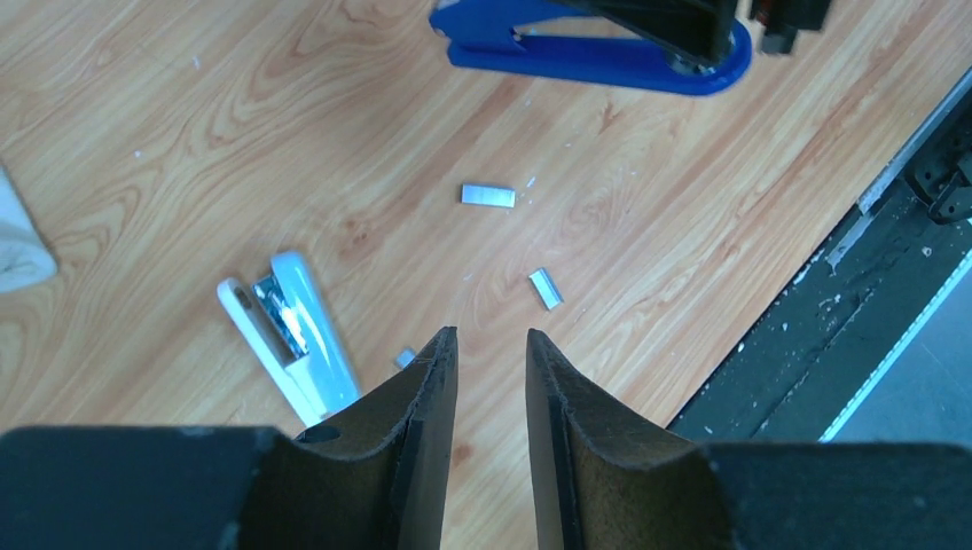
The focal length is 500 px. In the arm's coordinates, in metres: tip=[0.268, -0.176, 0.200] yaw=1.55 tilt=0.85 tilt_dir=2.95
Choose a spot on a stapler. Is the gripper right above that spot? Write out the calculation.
Stapler: at (277, 312)
Where the gripper would land: (436, 287)
Error right in the picture ≈ -0.096 m
Error up in the picture ≈ -0.013 m
Picture right, in the arm's axes = (cos(yaw), sin(yaw)) = (cos(1.55), sin(1.55)) = (0.021, 1.000)
Picture up, in the arm's axes = (-sin(yaw), cos(yaw)) = (-1.000, 0.021)
Move = error right · picture right + error up · picture up = -0.096 · (0.021, 1.000) + (-0.013) · (-1.000, 0.021) = (0.011, -0.096) m
Goal = tip + move = (0.268, -0.176) + (0.011, -0.096) = (0.279, -0.272) m
Distance to move = √(0.011² + (-0.096)²) = 0.097 m
Lined up (within 0.02 m)? 0.097 ≥ 0.02, so no
